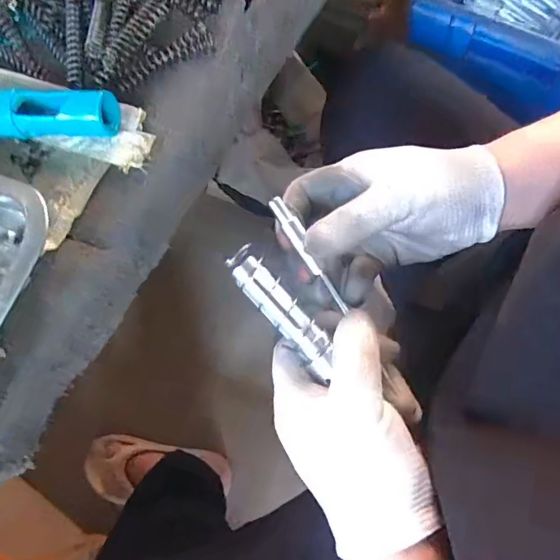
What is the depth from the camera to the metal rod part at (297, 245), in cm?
25.6
